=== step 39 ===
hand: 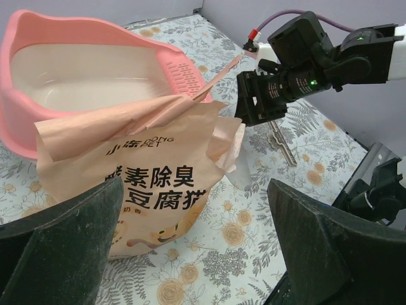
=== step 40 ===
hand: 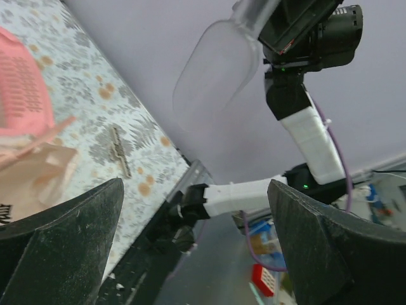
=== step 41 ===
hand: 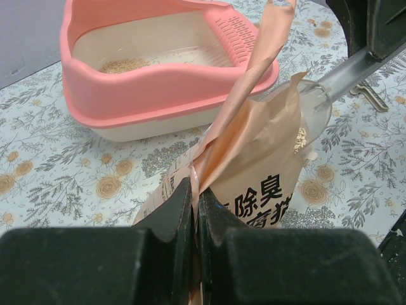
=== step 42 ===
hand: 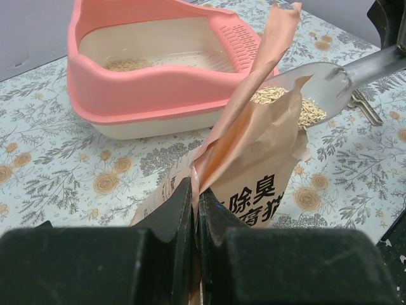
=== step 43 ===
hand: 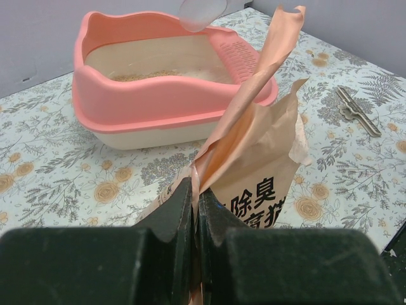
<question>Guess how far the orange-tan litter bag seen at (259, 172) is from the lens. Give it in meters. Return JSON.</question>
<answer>{"estimate_m": 0.17}</answer>
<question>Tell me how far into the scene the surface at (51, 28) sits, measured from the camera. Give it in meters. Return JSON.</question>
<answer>{"estimate_m": 0.56}</answer>
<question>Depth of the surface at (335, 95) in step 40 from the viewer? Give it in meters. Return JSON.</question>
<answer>{"estimate_m": 0.68}</answer>
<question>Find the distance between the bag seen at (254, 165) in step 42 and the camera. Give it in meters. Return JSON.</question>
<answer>{"estimate_m": 0.15}</answer>
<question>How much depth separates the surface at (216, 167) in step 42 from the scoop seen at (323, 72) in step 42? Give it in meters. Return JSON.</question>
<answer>{"estimate_m": 0.11}</answer>
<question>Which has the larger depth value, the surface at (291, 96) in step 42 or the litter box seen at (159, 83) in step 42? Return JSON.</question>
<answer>{"estimate": "litter box seen at (159, 83) in step 42"}</answer>
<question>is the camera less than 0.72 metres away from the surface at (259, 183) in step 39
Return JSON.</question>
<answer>{"estimate": true}</answer>
